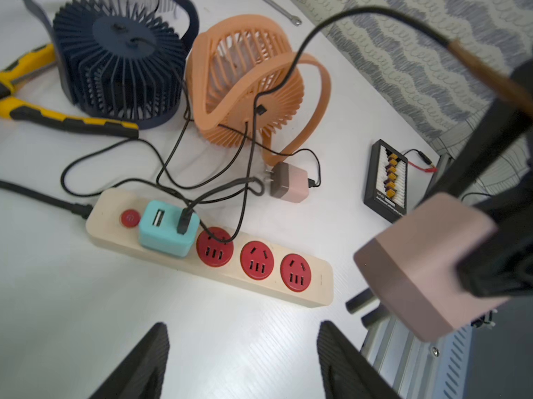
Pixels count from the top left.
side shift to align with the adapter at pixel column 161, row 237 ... Left by 5.8 cm.
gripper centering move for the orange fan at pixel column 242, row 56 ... Left by 0.1 cm, then up by 10.4 cm.
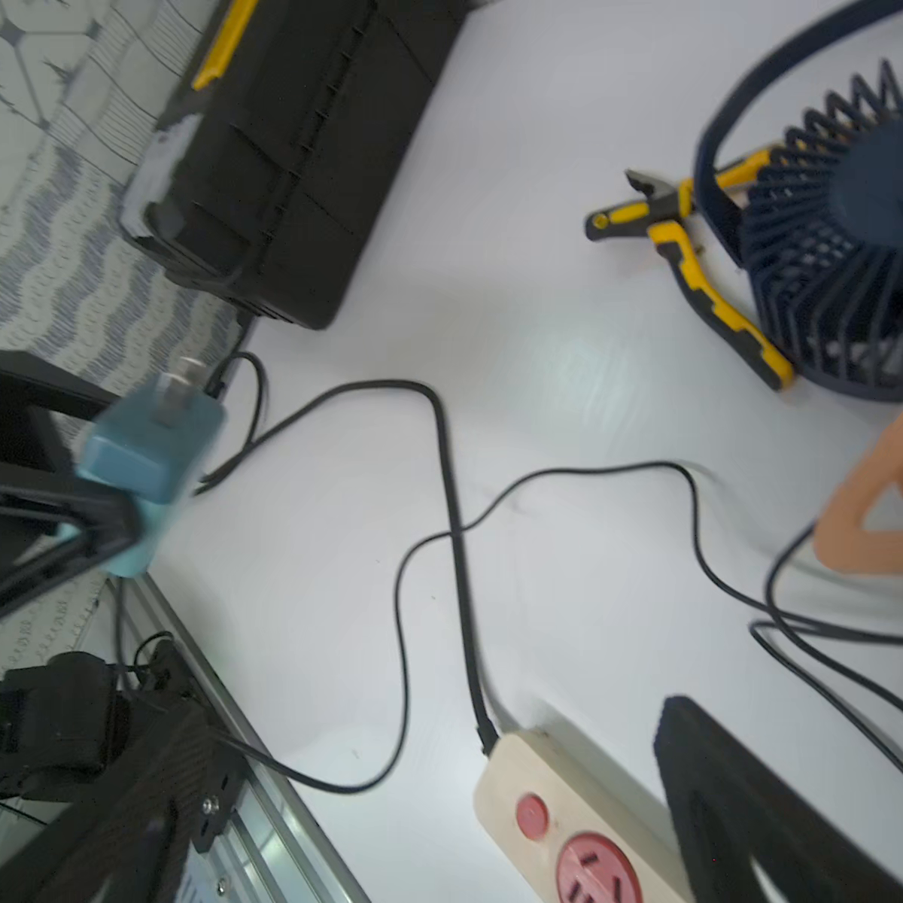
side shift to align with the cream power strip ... Right by 6.4 cm.
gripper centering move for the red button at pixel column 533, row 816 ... Right by 4.8 cm, then down by 16.7 cm.
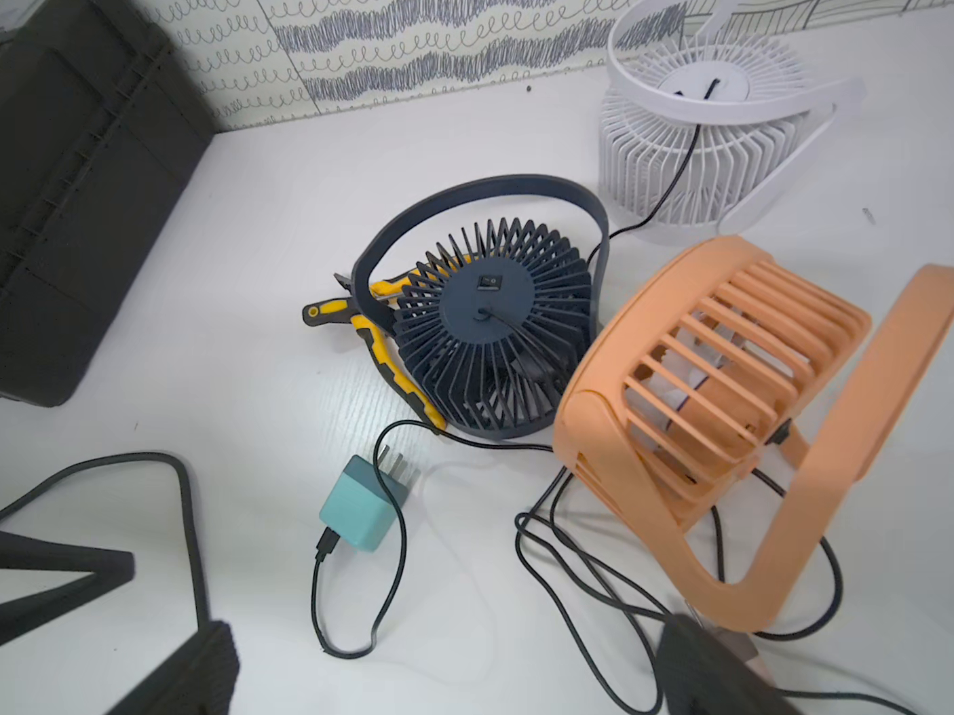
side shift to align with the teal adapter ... Left by 5.7 cm.
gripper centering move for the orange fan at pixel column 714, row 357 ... Right by 10.2 cm, then up by 1.9 cm.
